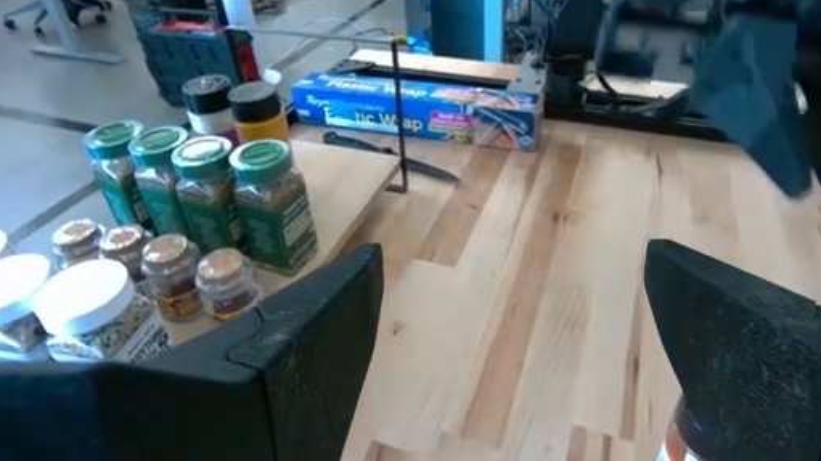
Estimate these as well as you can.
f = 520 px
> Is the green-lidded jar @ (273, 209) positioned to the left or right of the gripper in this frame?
For the green-lidded jar @ (273, 209), it's left.
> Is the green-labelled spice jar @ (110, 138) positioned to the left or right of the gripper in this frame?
For the green-labelled spice jar @ (110, 138), it's left.
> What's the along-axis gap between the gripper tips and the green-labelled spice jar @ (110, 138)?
30.8 centimetres in the pointing direction.
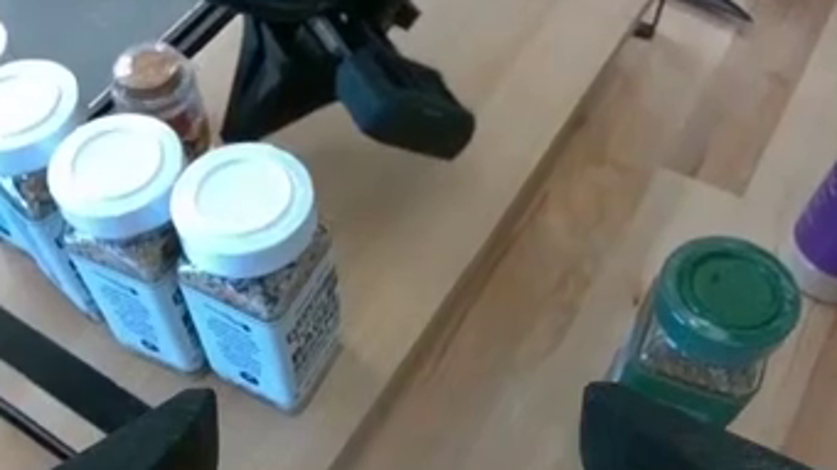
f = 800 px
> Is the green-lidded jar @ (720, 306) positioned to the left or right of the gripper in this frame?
For the green-lidded jar @ (720, 306), it's right.
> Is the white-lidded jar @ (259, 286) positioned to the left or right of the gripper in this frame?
For the white-lidded jar @ (259, 286), it's left.
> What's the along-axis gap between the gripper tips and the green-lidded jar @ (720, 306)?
14.6 centimetres in the pointing direction.
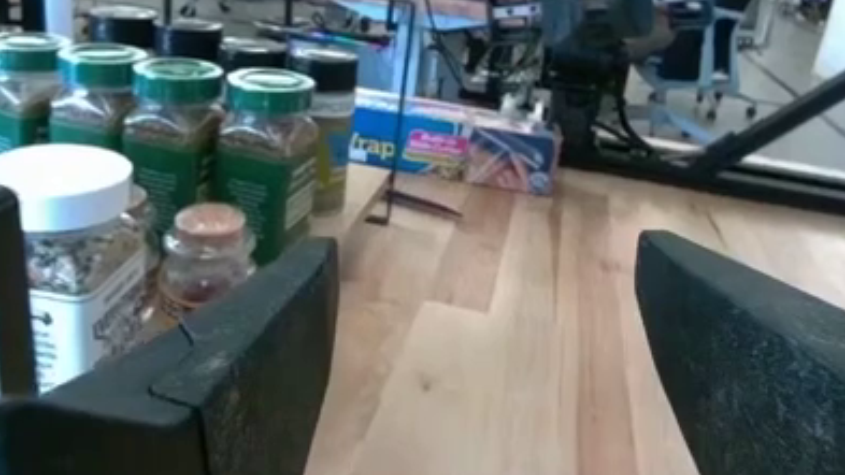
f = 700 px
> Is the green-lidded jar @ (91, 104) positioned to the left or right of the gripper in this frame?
For the green-lidded jar @ (91, 104), it's left.
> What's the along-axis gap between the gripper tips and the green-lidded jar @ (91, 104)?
24.5 centimetres in the pointing direction.
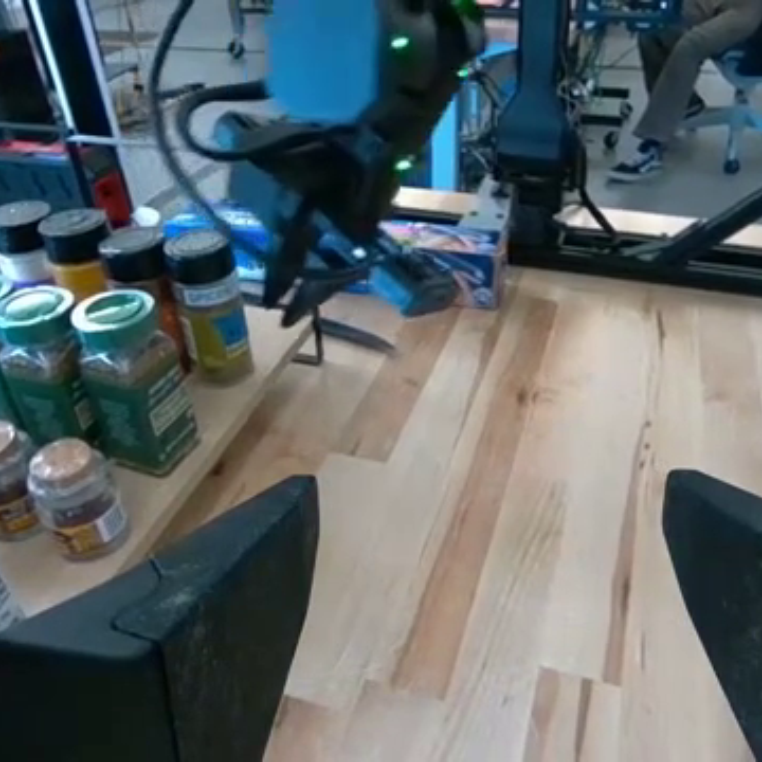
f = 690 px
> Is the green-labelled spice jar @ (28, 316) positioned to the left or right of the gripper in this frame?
For the green-labelled spice jar @ (28, 316), it's left.
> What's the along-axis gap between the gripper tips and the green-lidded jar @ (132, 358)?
26.3 centimetres in the pointing direction.
